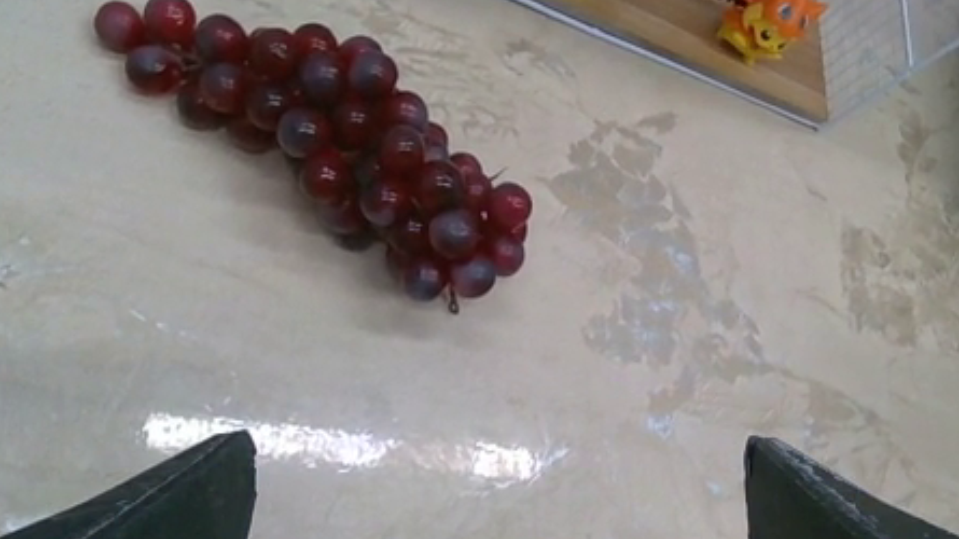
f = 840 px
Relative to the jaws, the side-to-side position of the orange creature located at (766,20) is 145 millimeters to the right.
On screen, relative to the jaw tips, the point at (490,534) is lower.
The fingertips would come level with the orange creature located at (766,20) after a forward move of 385 millimeters.
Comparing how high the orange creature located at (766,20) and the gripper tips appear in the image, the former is higher.
